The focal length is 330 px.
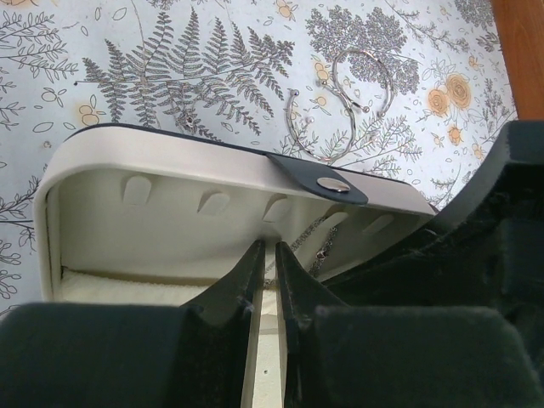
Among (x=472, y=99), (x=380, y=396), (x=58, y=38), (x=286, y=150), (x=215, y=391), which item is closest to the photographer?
(x=380, y=396)

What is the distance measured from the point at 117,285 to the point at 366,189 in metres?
0.110

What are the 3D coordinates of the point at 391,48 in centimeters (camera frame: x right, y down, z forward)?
(11.5, -15.7, 32.0)

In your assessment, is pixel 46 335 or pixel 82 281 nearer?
pixel 46 335

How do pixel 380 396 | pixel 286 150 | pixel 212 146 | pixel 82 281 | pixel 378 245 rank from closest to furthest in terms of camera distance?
1. pixel 380 396
2. pixel 212 146
3. pixel 82 281
4. pixel 378 245
5. pixel 286 150

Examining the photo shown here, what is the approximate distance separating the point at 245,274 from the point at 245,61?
194 mm

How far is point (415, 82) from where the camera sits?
328mm

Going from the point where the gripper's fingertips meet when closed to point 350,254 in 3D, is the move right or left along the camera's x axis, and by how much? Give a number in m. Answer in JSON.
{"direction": "right", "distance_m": 0.042}

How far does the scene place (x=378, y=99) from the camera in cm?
30.1

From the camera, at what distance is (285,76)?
0.856 feet

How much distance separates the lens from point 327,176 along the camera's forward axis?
4.25 inches

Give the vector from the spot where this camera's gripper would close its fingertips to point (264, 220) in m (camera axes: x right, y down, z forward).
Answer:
(0.000, -0.014, -0.014)

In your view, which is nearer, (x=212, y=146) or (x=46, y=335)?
(x=46, y=335)

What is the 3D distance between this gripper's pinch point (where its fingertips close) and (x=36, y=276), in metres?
0.126

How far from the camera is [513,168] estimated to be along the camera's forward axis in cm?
8.3

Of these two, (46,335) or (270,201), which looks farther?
(270,201)

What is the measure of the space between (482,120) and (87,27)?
38.7 centimetres

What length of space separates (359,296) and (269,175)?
0.076 metres

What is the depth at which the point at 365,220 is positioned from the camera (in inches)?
5.91

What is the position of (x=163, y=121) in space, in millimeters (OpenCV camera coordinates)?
(-72, -57, 215)

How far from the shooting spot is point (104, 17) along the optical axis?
0.208 meters

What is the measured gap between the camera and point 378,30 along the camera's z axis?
1.038 feet

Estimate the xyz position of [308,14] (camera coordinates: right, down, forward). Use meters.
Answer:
(0.029, -0.167, 0.281)

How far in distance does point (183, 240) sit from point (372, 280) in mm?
81

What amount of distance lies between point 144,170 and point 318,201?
7.0 cm

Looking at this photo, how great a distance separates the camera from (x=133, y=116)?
20.7 cm

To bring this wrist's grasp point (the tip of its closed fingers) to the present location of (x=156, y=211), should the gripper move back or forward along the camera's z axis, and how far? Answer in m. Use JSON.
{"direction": "back", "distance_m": 0.030}
